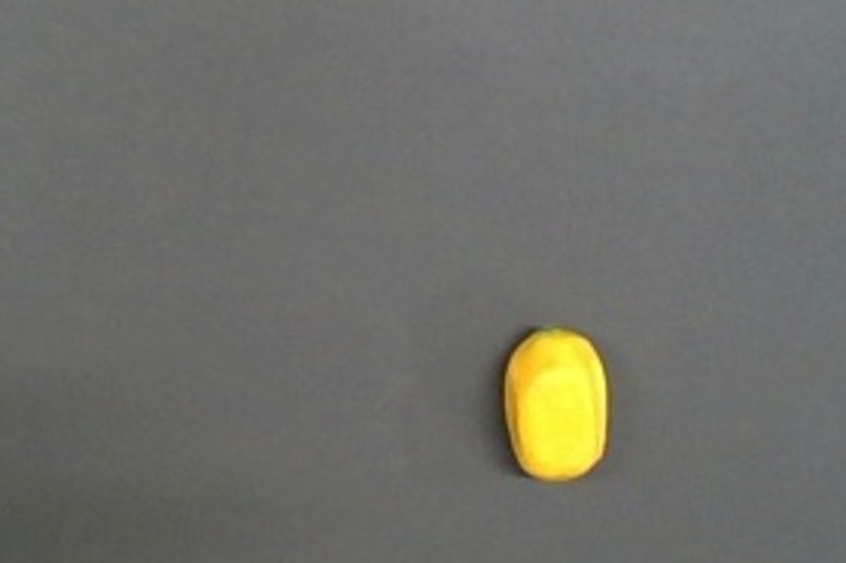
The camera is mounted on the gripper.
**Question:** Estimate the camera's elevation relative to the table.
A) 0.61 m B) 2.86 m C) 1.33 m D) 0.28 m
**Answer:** A)

